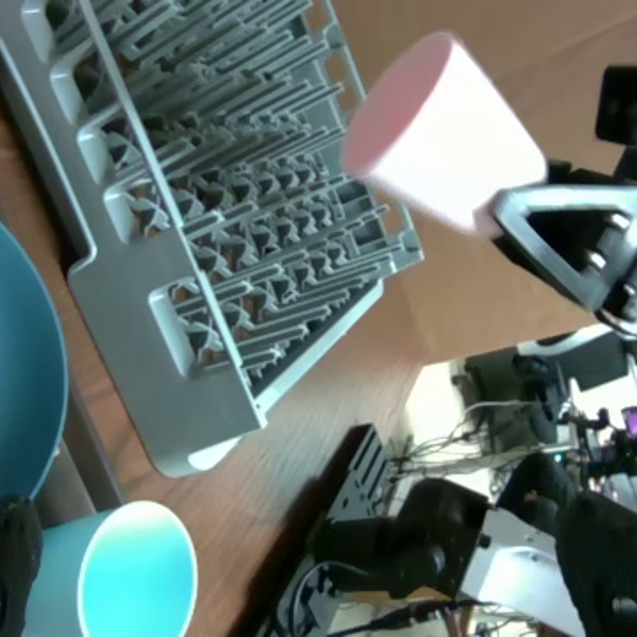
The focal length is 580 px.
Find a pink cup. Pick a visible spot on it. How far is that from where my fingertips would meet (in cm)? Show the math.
Where the fingertips would meet: pixel (295, 522), depth ≈ 9.5 cm
Pink cup: pixel (441, 147), depth ≈ 24.4 cm
Ahead = object depth - fingertip depth = 24.4 - 9.5 = 14.9 cm
Right of the fingertips ≈ 6.0 cm
Down from the fingertips ≈ -10.7 cm
Total distance = √(ahead² + right² + down²) = √(14.9² + 6.0² + (-10.7)²) = 19.3 cm
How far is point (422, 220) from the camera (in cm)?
94.9
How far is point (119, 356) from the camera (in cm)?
39.5
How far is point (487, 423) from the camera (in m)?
3.405
